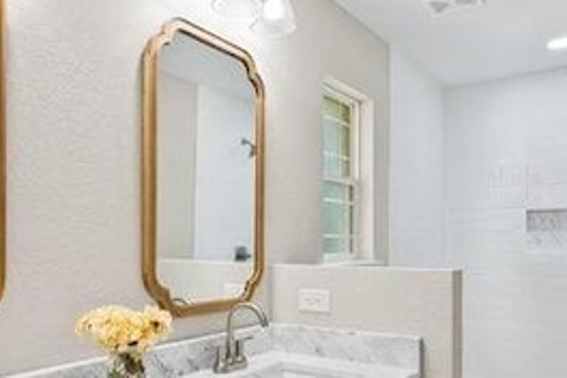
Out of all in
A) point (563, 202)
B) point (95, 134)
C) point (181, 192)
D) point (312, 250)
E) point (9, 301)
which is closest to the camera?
point (9, 301)

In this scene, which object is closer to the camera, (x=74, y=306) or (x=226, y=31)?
(x=74, y=306)

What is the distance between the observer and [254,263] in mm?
2090

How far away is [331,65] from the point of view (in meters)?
2.72

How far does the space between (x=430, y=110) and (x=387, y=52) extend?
0.73m

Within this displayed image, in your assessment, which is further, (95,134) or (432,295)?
(432,295)

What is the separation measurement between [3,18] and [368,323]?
137 centimetres

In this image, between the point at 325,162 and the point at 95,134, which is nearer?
the point at 95,134

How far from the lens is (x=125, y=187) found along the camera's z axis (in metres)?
1.57

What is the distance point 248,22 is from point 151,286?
1029mm

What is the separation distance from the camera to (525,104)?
3.82 metres

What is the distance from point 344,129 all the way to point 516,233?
1462 mm

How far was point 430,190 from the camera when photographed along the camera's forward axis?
149 inches

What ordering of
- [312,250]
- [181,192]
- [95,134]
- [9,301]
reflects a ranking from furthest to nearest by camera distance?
[312,250], [181,192], [95,134], [9,301]

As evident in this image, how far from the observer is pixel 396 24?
3.05m

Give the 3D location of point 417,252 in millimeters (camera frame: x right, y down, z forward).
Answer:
(761, 394, 3565)

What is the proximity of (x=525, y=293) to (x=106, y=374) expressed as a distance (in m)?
2.96

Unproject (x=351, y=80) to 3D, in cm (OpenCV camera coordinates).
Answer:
(29, -48, 288)

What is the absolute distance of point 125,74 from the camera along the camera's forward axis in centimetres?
161

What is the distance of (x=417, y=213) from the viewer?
3.59 meters

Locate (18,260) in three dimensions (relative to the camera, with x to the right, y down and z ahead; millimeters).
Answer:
(-599, 163, 1251)

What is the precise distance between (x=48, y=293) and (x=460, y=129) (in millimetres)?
3218

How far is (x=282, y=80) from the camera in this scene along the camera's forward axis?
7.77 feet
